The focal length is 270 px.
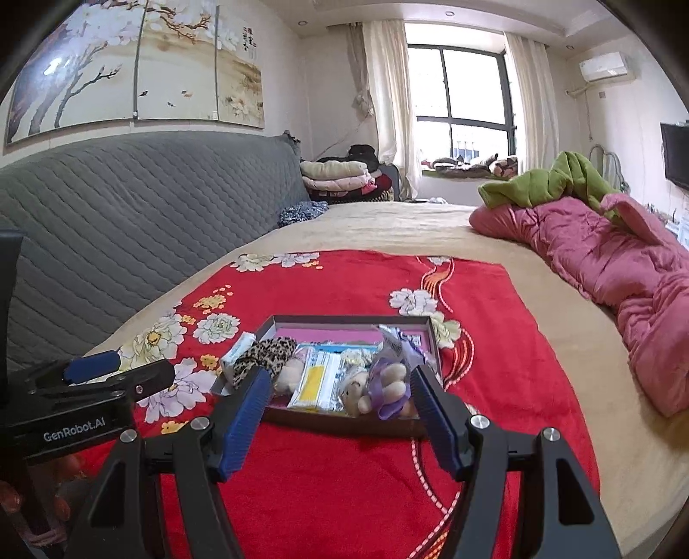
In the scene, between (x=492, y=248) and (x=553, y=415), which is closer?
(x=553, y=415)

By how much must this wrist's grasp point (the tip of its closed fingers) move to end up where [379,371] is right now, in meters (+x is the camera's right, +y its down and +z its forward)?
(0.037, 0.037, 0.138)

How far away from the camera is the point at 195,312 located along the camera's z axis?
1.859 ft

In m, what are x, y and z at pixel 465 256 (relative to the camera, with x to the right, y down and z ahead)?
(0.394, -0.141, 0.770)

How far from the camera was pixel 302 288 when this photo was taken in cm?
64.6

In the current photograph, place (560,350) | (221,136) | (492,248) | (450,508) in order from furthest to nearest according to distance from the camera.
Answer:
1. (221,136)
2. (492,248)
3. (560,350)
4. (450,508)

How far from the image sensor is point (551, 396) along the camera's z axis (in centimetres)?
27.3

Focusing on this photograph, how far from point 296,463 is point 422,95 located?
392.6 centimetres

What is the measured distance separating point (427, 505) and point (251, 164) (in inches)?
59.53

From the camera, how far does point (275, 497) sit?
217 mm

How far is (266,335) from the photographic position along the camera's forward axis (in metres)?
0.487

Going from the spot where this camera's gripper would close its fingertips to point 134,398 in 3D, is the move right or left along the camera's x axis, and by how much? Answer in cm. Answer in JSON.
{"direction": "left", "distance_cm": 11.7}

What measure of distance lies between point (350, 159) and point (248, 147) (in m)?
1.457

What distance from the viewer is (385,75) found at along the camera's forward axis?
1.965 metres

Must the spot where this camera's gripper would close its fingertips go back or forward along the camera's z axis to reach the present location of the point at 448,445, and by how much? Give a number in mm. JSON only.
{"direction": "back", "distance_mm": 57}

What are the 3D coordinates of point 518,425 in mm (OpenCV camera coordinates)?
(226, 160, 255)

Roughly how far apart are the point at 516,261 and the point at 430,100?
3241mm

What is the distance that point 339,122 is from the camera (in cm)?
243.8

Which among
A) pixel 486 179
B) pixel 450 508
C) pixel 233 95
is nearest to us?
pixel 450 508

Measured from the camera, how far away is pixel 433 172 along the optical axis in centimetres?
255.5

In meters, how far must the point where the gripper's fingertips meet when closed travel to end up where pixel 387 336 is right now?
0.178

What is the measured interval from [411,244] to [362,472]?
807 millimetres

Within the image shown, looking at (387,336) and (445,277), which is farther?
(445,277)

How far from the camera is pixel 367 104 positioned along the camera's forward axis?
2213mm

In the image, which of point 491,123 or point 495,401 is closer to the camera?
point 495,401

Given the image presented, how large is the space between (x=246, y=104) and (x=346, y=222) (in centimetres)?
119.7

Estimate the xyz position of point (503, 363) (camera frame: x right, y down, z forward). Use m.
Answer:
(0.255, 0.099, 0.354)
